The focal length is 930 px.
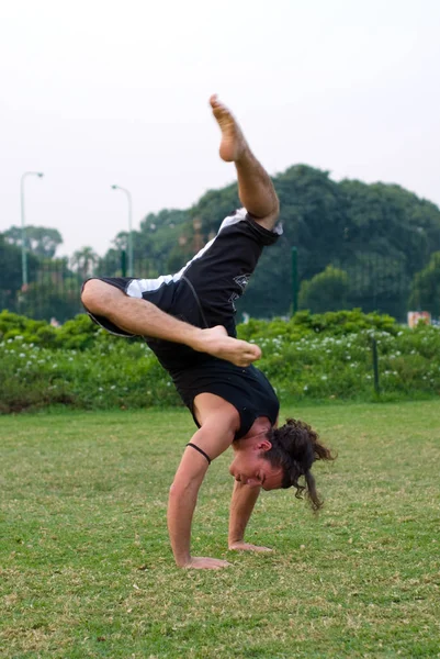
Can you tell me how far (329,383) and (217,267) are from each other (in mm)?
9236

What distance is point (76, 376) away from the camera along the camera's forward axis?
13836mm

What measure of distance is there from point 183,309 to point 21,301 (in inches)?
533

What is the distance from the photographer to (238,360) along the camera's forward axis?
162 inches

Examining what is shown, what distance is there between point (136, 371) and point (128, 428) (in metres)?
2.74

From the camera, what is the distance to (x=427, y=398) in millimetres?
13992

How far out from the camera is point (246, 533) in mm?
5551

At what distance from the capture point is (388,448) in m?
9.11

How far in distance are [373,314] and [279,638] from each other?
47.1ft

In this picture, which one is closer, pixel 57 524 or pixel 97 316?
pixel 97 316

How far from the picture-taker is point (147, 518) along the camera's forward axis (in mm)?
5922

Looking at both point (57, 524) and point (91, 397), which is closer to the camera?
point (57, 524)

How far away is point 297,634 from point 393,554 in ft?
4.72

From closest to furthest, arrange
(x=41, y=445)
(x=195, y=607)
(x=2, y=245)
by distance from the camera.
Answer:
(x=195, y=607) → (x=41, y=445) → (x=2, y=245)

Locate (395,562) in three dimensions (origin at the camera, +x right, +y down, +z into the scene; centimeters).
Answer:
(86, 115, 457)

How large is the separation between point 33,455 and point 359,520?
4294 mm

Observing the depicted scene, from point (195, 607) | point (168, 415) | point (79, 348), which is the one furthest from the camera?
point (79, 348)

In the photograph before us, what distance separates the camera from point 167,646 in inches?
133

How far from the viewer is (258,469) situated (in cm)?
479

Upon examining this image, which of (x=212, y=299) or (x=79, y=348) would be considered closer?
(x=212, y=299)

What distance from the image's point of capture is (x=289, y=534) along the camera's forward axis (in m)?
5.45

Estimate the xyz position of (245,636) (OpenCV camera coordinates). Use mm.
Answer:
(94, 1139, 3445)

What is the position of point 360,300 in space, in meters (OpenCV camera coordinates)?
(2.82, -0.58, 18.61)
